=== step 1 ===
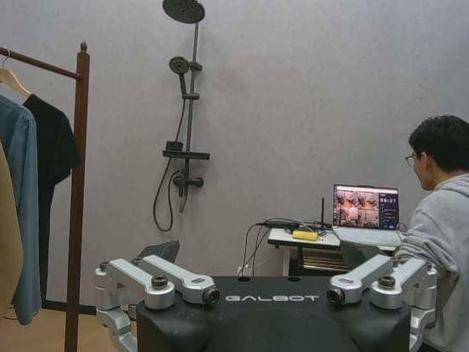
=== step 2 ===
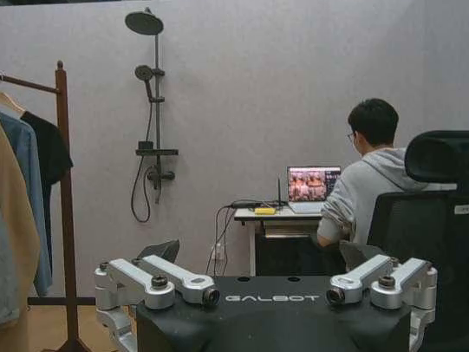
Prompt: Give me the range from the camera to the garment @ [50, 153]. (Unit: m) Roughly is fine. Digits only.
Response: 1.3

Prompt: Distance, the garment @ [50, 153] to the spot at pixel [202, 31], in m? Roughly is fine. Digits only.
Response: 1.5

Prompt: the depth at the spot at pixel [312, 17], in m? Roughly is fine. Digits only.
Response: 2.3

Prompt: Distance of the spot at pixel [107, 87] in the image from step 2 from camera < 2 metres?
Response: No.

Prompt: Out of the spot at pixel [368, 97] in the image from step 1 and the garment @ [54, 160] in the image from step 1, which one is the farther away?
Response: spot at pixel [368, 97] in the image from step 1

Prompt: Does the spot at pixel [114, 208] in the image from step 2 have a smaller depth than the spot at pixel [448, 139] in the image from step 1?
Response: No.

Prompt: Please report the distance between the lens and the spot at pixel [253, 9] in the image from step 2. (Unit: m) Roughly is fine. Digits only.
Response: 2.3

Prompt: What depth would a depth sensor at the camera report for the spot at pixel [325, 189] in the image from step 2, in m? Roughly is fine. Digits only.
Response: 2.1

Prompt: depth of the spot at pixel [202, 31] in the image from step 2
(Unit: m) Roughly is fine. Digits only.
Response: 2.3

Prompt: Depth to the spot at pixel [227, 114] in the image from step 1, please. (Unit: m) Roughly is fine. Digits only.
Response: 2.1

